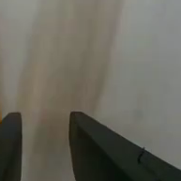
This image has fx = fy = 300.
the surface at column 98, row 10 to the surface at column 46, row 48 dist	2.6 cm.
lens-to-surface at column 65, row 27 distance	11.9 cm.
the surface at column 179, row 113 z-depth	14.6 cm.
